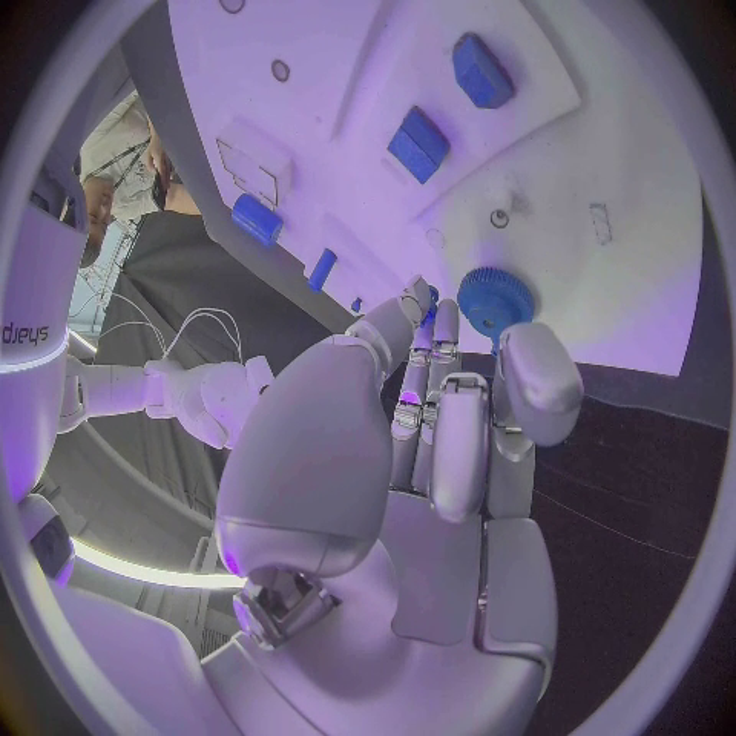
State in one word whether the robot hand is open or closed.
Closed
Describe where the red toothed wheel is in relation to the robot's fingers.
The toothed wheel is blue, not red, and it lies on the white surface just beyond the fingertips.
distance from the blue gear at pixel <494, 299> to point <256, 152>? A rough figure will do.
It's about 205 mm.
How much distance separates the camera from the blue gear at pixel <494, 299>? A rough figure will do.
Around 130 mm.
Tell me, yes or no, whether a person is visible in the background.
Yes, a person is visible in the background on the left.
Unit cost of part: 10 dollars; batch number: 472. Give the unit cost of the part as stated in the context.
The unit cost of the part is 10 dollars.
